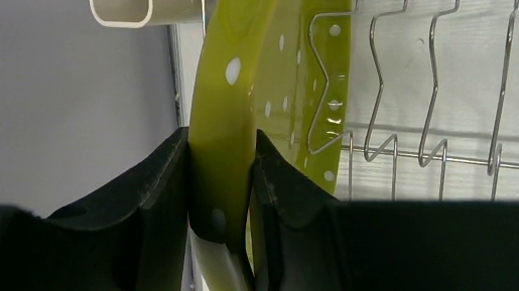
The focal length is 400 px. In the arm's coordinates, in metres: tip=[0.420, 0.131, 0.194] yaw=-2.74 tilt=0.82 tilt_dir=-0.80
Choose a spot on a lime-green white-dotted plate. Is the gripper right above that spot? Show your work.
Lime-green white-dotted plate: at (274, 60)
Going straight down, the gripper lands at: (309, 85)
Offset right in the image ~ 0.006 m, after correcting for the viewing angle (in raw pixels, the point is left of the landing spot)
Offset up in the image ~ 0.025 m
Image right, in the arm's axes = (cos(yaw), sin(yaw)) = (cos(-2.74), sin(-2.74)) = (-0.920, -0.391)
Image up, in the arm's axes = (-sin(yaw), cos(yaw)) = (0.391, -0.920)
Move = offset right * image right + offset up * image up = 0.006 * (-0.920, -0.391) + 0.025 * (0.391, -0.920) = (0.004, -0.025) m
New position = tip + move = (0.420, 0.131) + (0.004, -0.025) = (0.424, 0.106) m
Distance to move = sqrt(0.004**2 + (-0.025)**2) = 0.025 m
Lined up (within 0.02 m)? 0.025 >= 0.02, so no
